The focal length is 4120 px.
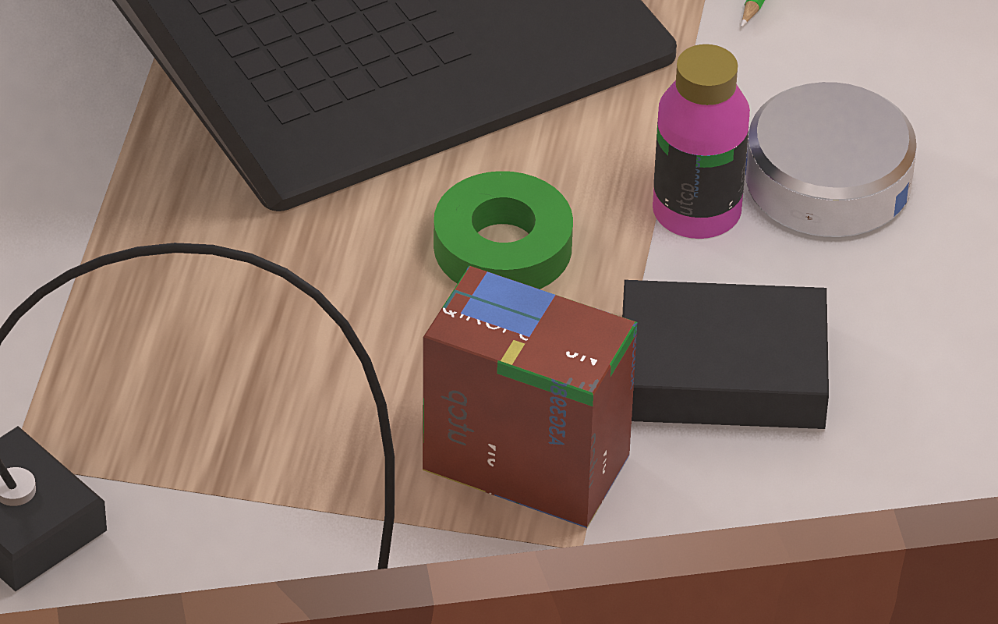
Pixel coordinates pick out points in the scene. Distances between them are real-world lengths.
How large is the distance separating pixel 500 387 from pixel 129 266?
250 millimetres

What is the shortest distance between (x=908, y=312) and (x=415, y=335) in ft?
0.805

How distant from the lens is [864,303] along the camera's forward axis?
80.66 inches

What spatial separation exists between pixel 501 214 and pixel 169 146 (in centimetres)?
17.9

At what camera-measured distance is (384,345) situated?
2.023 meters

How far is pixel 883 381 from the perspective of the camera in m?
2.012

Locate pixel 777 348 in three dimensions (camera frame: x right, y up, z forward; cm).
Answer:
(13.5, -1.8, 199.1)

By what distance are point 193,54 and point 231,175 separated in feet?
0.269

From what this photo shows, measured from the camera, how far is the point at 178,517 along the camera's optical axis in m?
1.945

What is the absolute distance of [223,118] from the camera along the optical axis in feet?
6.613

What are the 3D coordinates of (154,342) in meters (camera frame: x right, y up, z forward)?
(-0.169, -0.015, 2.022)

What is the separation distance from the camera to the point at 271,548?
1932mm

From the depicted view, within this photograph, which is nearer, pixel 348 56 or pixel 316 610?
pixel 316 610

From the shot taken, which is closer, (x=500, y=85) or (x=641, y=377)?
(x=641, y=377)

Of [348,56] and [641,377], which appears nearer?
[641,377]

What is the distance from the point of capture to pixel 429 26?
216.5cm

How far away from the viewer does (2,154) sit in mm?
2112

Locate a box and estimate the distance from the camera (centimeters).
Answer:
[729,353], 198.8 centimeters
